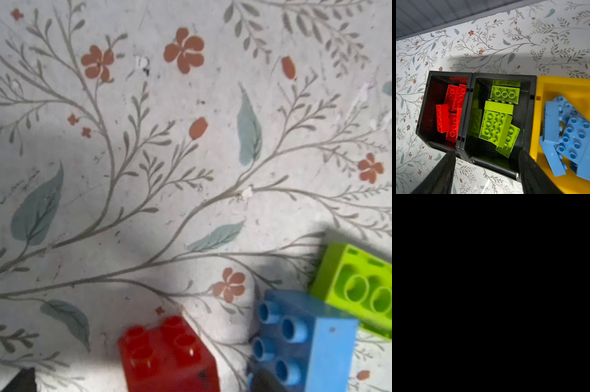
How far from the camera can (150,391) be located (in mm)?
91

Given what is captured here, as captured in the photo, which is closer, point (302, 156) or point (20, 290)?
point (20, 290)

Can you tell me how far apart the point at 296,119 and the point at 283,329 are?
0.085 meters

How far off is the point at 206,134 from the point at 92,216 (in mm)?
58

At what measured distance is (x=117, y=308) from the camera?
117mm

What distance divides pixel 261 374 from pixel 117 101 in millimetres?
103

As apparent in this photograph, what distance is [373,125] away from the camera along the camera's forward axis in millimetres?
162

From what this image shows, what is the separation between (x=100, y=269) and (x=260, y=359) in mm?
79

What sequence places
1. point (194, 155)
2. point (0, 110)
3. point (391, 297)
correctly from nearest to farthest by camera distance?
point (0, 110), point (194, 155), point (391, 297)

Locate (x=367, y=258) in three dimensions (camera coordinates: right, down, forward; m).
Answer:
(0.075, 0.027, 0.147)

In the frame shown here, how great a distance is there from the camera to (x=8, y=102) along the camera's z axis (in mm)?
100

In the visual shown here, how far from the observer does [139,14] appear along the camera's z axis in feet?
0.385

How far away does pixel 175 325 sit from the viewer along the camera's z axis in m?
0.118

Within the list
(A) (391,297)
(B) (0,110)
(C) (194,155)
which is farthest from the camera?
(A) (391,297)

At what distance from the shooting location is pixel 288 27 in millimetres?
142

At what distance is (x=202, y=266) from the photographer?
0.131 m

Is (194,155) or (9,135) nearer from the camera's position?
(9,135)

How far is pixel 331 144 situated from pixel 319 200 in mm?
25

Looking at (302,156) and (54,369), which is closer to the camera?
(54,369)

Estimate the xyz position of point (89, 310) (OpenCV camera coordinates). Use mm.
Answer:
(-44, 45, 112)

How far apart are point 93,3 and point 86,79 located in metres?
0.026

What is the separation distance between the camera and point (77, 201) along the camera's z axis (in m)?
0.110

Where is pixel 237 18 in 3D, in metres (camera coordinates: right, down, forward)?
(0.016, -0.069, 0.133)
